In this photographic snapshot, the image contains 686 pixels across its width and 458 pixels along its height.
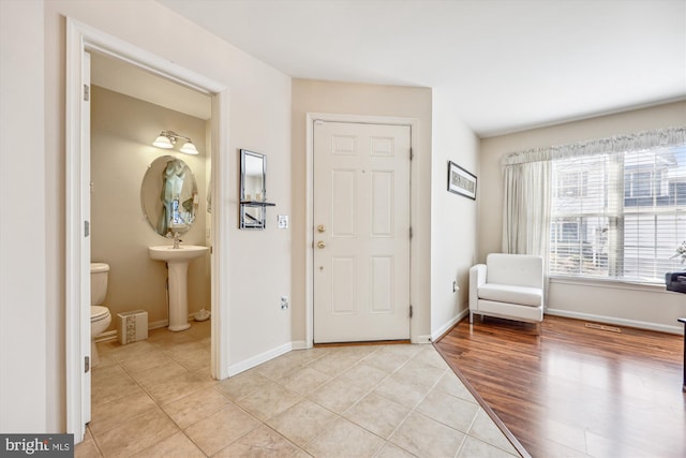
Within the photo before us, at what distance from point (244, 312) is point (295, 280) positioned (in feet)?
1.82

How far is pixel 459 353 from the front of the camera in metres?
2.64

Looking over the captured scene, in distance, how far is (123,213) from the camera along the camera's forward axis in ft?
9.90

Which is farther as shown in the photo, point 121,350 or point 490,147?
point 490,147

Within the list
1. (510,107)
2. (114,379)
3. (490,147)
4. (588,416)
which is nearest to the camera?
(588,416)

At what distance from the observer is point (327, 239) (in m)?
2.74

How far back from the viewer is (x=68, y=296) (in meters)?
1.44

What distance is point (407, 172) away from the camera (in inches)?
112

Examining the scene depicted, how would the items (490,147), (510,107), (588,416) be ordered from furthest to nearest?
1. (490,147)
2. (510,107)
3. (588,416)

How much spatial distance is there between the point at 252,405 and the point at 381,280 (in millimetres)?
1531

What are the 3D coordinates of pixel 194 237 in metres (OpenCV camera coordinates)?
(-1.87, 0.11, 3.56)

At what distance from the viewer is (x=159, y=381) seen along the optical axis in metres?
2.08

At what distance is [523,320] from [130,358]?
395cm

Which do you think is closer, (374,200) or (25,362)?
(25,362)

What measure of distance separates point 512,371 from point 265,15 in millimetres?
3230

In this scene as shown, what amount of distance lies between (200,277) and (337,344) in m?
2.01

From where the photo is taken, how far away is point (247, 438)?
4.97ft

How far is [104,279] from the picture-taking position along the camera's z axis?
2627 millimetres

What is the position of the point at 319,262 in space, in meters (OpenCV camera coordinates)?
(-0.22, 0.32, 2.73)

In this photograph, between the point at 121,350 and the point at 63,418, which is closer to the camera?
the point at 63,418

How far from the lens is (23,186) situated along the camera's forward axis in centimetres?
130

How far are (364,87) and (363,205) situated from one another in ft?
3.81

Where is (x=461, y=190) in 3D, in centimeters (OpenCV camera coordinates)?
(154, -50, 367)
